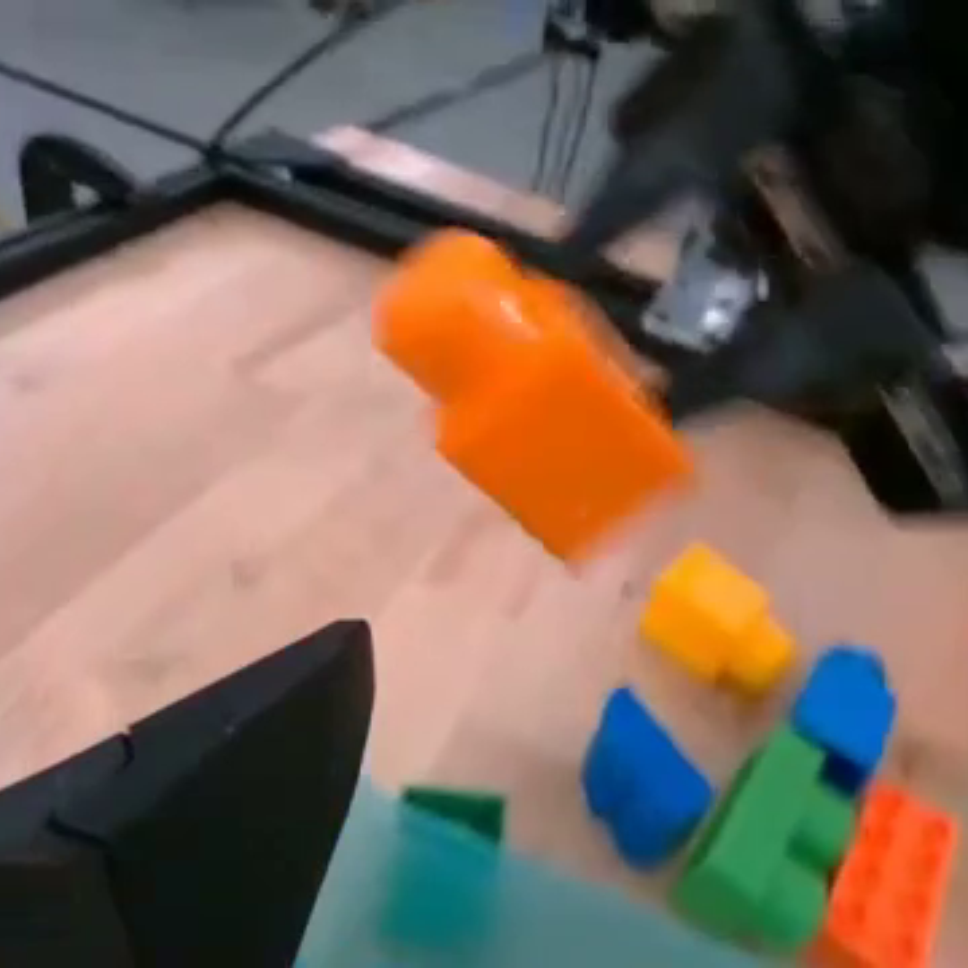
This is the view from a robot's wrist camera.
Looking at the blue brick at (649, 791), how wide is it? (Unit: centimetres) 4
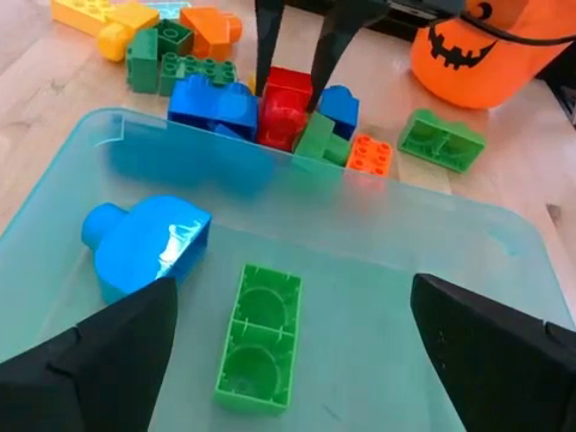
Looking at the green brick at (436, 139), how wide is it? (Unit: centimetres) 4
